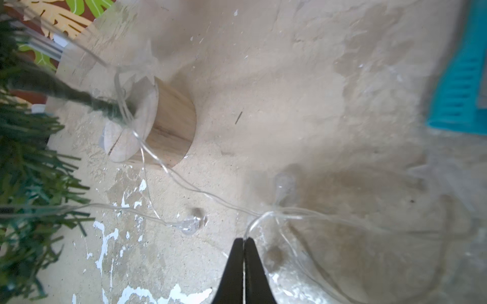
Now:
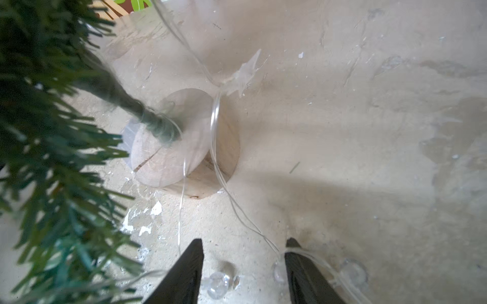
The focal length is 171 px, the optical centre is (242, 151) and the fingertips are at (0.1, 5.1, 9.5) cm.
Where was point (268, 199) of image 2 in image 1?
[221, 150]
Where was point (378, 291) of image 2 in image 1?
[304, 195]
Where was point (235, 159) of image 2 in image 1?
[191, 125]
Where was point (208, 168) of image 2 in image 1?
[162, 136]
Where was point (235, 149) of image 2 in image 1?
[190, 116]
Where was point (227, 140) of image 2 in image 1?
[177, 109]
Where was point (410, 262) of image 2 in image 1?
[326, 165]
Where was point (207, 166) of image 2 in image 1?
[159, 133]
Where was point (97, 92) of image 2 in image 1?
[41, 91]
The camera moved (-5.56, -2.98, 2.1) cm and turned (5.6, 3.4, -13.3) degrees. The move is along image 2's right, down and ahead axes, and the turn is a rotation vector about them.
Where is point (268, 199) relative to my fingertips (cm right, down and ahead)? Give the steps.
In image 1: (221, 150)
Lens distortion: small
With the camera's turn undone = (221, 150) rotated by (-5.6, -3.4, 13.3) degrees = (209, 161)
Disparity in x = 209 - 268 = -59 px
Pixels from centre = 209 - 242 = -33 px
Depth = (focal length * move right - pixels from centre * move ahead) / disparity = (171 * (-5.56) - (-33) * 2.1) / (-59) = (-950.76 - (-69.3)) / (-59) = -881.46 / (-59) = 14.9 cm
Right of the camera ~ 2.3 cm
Down from the camera ~ 3.9 cm
From the fingertips = (right, down, depth) - fingertips = (2.3, 3.9, 14.9) - (0.1, 5.1, 9.5) = (2.2, -1.2, 5.4) cm
If I closed now, would that point be between the fingertips? no
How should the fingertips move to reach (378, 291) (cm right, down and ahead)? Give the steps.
In image 1: (304, 195)
Lens distortion: small
With the camera's turn undone = (304, 195) rotated by (-5.6, -3.4, 13.3) degrees = (281, 225)
Disparity in x = 281 - 378 = -97 px
Pixels from centre = 281 - 242 = 39 px
Depth = (focal length * move right - pixels from centre * move ahead) / disparity = (171 * (-5.56) - 39 * 2.1) / (-97) = (-950.76 - 81.9) / (-97) = -1032.66 / (-97) = 10.6 cm
Right of the camera ~ 8.5 cm
Down from the camera ~ 8.1 cm
From the fingertips = (right, down, depth) - fingertips = (8.5, 8.1, 10.6) - (0.1, 5.1, 9.5) = (8.4, 3.0, 1.1) cm
If I closed now, would that point be between the fingertips? no
